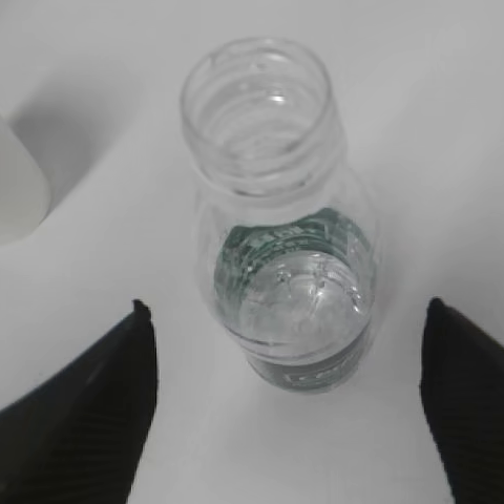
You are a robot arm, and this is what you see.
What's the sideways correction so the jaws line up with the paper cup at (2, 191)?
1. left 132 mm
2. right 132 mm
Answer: 1
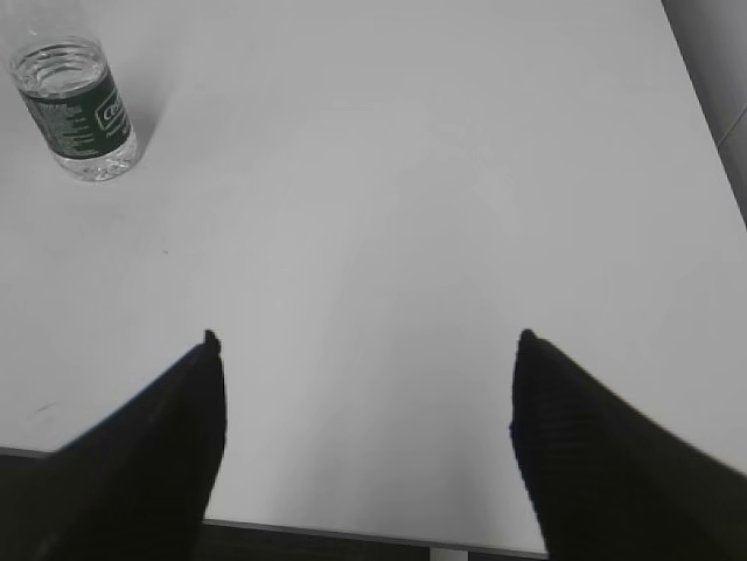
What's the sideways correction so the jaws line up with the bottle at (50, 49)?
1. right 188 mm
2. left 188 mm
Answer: 2
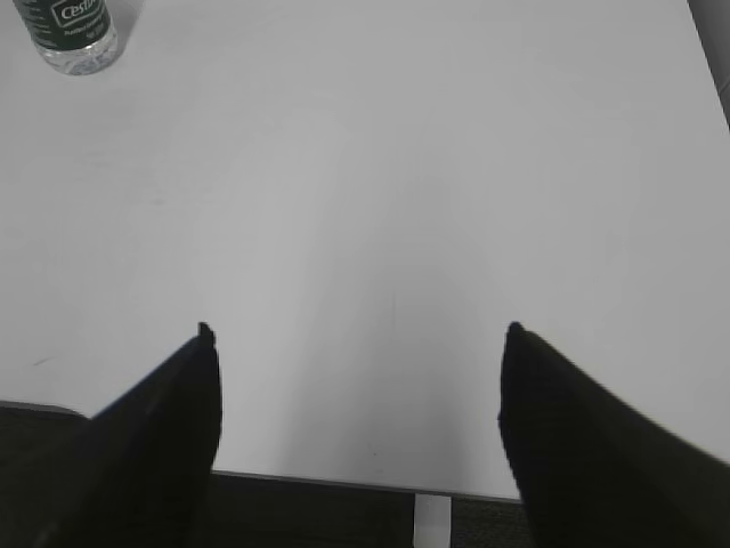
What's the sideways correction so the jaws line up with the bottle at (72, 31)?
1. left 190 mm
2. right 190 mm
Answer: 1
